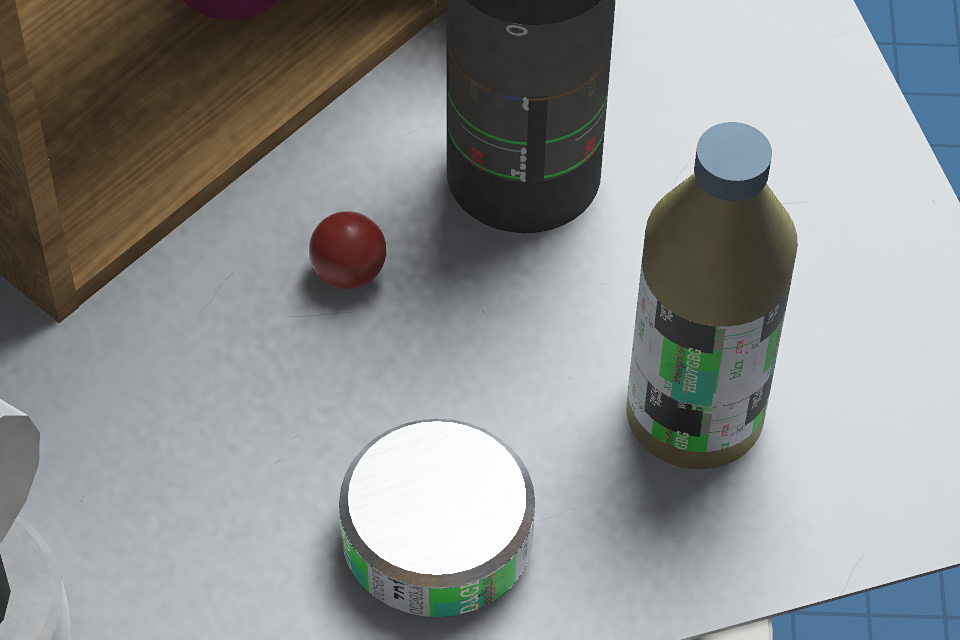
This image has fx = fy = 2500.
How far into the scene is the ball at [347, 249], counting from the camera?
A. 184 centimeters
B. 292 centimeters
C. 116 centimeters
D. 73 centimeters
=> C
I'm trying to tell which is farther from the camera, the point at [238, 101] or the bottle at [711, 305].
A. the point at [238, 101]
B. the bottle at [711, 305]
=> A
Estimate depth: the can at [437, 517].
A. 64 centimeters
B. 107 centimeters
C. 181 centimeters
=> B
